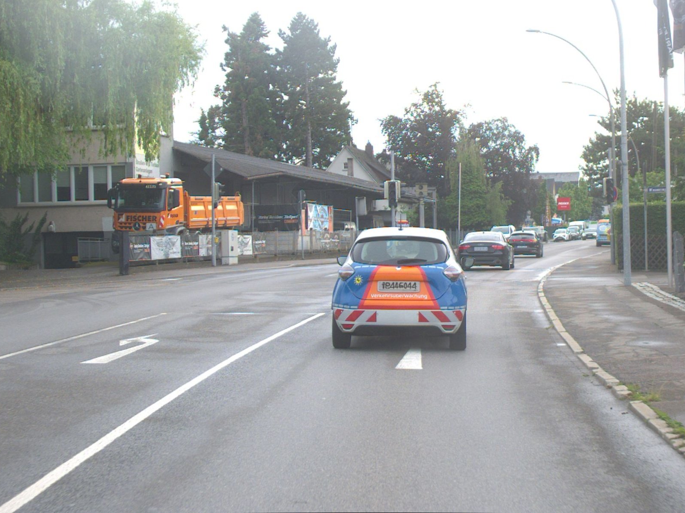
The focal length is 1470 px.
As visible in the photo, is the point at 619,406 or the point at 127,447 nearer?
the point at 127,447

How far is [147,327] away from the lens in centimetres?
2112

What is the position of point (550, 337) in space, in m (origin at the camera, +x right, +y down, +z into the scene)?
(2.81, 1.09, 19.80)

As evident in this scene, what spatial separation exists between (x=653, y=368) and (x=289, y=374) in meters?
3.69

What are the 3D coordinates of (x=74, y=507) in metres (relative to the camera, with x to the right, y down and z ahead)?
(-1.42, 1.32, 7.79)

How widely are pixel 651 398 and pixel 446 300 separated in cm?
529

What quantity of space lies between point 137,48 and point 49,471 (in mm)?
40251

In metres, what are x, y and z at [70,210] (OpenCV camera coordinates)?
(-11.87, -2.00, 64.26)

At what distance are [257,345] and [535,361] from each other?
11.7 ft

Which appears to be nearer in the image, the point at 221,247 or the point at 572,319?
the point at 572,319

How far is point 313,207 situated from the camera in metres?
73.9

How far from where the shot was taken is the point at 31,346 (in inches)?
710

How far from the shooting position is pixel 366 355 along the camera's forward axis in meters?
17.1

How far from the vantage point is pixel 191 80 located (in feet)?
170

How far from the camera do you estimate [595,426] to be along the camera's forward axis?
11004mm

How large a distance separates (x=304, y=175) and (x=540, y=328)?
56.7 m

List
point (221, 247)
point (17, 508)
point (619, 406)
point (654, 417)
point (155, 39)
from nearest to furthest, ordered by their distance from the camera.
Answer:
point (17, 508) < point (654, 417) < point (619, 406) < point (155, 39) < point (221, 247)

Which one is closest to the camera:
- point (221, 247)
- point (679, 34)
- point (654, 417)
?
point (654, 417)

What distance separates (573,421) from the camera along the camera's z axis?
449 inches

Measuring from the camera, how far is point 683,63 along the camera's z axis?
3226 centimetres

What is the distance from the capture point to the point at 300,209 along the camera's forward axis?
73.7m

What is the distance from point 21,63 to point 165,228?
886 cm
